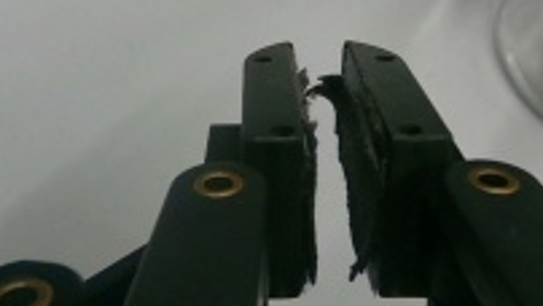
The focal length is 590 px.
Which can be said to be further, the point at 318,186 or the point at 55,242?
the point at 318,186

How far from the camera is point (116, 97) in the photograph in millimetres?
173

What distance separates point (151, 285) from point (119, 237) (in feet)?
0.329

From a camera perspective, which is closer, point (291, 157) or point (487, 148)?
point (291, 157)

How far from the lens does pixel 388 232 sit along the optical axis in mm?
87

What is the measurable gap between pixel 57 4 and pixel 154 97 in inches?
1.71

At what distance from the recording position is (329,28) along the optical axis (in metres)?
0.207

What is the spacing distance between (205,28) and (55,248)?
8.4 centimetres

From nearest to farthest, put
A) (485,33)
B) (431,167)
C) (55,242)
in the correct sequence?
(431,167), (55,242), (485,33)

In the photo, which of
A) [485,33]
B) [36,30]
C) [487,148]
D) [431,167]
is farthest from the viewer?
[485,33]

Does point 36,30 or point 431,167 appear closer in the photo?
point 431,167

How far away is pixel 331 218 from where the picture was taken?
17.9cm

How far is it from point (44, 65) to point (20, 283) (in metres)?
0.120

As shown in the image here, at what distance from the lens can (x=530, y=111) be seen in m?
0.219

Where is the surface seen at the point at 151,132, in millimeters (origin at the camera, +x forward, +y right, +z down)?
(172, -35, -6)

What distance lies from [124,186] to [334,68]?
0.082 meters

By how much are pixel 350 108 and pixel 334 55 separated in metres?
0.099

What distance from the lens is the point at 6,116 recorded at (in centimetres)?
16.2

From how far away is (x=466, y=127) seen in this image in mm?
207

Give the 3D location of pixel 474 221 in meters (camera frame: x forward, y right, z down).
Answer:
(0.070, 0.024, 0.008)

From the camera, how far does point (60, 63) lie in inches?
6.78

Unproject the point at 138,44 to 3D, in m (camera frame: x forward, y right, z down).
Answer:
(0.182, -0.042, -0.034)

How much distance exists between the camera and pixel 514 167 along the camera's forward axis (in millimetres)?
80
